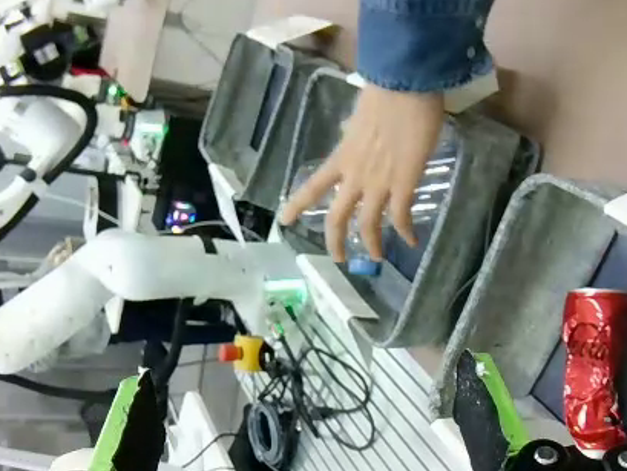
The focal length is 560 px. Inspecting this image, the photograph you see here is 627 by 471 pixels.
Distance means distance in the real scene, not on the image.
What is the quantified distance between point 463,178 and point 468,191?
0.046 feet

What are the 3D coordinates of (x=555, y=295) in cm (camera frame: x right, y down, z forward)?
(19.5, 4.6, 41.9)

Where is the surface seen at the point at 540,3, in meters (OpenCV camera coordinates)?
(0.217, -0.219, 0.471)

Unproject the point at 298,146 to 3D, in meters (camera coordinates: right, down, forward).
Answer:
(-0.018, -0.108, 0.671)

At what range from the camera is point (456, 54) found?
367 millimetres

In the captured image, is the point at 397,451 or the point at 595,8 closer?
the point at 595,8

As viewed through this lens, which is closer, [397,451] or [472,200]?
[472,200]

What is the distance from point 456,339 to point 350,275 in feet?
0.725

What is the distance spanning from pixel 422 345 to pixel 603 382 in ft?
0.616

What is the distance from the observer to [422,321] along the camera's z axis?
491 millimetres

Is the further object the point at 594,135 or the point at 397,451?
the point at 397,451

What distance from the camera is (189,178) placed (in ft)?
6.622

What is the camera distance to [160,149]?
6.128ft

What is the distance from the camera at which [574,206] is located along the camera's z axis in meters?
0.381

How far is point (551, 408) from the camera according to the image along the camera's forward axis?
427 millimetres

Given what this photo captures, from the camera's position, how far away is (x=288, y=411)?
1.016 metres

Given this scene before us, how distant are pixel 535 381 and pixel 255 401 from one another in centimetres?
74.2

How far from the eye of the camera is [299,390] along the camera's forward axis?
3.217ft

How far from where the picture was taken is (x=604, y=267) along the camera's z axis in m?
0.386

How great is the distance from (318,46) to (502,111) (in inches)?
15.84

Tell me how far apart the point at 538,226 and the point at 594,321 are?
8.1 centimetres
